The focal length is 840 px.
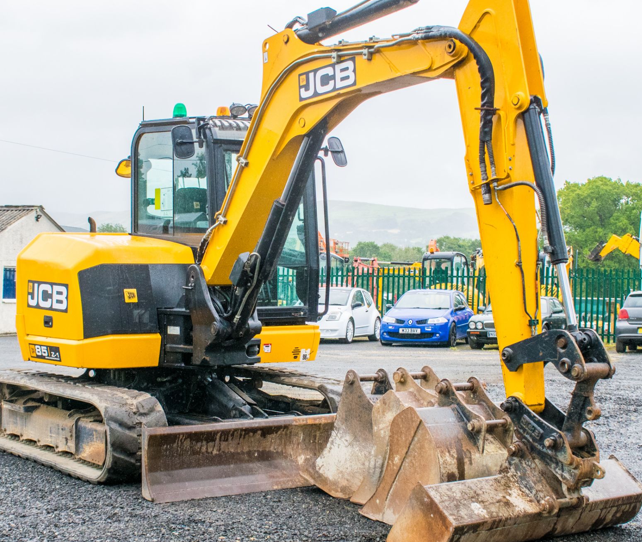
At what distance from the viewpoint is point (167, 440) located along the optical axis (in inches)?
232

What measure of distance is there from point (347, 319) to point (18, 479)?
54.4 feet

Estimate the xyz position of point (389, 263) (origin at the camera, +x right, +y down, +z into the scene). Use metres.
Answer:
(3.22, -0.37, 39.45)

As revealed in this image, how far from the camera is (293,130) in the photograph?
6224 millimetres

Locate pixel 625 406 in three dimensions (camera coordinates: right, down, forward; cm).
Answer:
(406, 180, 1138)

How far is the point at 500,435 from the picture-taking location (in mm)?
4799

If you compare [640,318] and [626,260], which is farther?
[626,260]

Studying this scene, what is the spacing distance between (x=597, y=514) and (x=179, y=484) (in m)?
2.77

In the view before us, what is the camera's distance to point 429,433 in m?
4.82

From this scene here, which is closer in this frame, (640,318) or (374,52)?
(374,52)

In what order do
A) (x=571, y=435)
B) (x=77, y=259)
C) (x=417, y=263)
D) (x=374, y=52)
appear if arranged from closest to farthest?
(x=571, y=435), (x=374, y=52), (x=77, y=259), (x=417, y=263)

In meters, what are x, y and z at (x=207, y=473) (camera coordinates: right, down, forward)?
(-0.82, 1.46, 6.05)

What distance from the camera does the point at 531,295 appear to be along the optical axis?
473cm

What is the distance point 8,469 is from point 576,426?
4.66 meters

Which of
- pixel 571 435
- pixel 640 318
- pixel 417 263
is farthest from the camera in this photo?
pixel 417 263

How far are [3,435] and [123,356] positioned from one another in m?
1.97

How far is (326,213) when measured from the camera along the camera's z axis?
7.39m

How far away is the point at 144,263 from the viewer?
22.8ft

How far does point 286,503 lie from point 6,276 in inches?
1052

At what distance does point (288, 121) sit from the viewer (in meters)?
6.21

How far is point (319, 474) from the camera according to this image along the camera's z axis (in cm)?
609

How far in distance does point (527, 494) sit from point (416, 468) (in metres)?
0.65

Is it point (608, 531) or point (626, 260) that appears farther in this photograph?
point (626, 260)
